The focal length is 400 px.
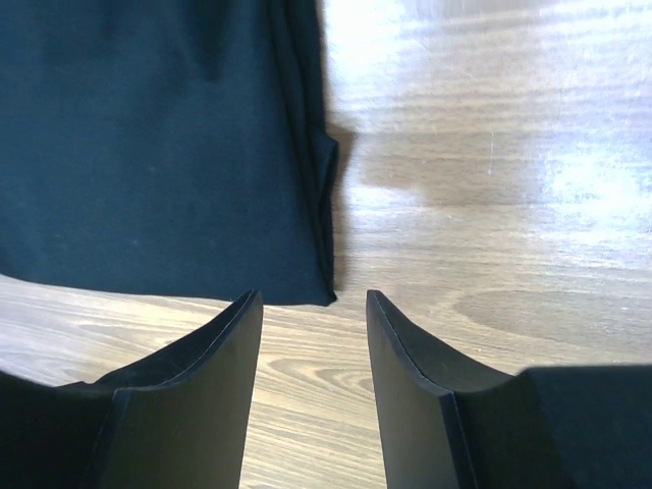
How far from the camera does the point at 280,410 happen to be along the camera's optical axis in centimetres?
29.8

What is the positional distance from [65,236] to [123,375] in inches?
8.27

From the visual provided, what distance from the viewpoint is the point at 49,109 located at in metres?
0.204

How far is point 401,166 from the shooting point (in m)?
0.179

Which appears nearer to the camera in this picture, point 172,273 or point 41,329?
point 172,273

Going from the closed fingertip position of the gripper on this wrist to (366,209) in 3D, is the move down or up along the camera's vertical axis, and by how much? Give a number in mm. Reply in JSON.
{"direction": "up", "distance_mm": 38}

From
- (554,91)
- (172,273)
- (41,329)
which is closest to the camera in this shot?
(554,91)

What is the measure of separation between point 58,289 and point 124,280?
0.425ft

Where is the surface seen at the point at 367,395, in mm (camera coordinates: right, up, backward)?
(25, -96, -257)

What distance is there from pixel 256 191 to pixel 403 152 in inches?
2.75

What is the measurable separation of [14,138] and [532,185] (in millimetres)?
264

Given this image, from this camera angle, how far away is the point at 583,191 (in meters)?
0.157

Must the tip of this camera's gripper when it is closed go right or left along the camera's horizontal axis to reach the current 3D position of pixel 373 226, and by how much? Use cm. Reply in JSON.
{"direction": "right", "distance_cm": 2.8}

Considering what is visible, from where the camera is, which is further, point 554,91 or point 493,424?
point 554,91

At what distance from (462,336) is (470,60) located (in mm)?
133

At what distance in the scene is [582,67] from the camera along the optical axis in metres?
0.139

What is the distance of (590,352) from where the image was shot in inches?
7.43

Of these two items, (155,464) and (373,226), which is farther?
(373,226)

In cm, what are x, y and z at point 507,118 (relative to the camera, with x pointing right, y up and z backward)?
(7.0, 5.0, -15.5)

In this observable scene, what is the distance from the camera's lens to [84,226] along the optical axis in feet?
0.767

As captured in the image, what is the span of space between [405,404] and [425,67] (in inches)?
5.17

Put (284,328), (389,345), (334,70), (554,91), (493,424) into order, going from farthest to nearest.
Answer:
(284,328), (334,70), (554,91), (389,345), (493,424)

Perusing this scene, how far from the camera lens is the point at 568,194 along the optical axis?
16.0 cm

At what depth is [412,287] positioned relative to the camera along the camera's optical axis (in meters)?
0.207

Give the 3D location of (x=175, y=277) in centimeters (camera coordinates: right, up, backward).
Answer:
(-8.8, -1.8, -22.9)

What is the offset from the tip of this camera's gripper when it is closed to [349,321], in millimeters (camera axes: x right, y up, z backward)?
(18, -24, -83)

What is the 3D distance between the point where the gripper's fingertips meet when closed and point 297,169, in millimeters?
63
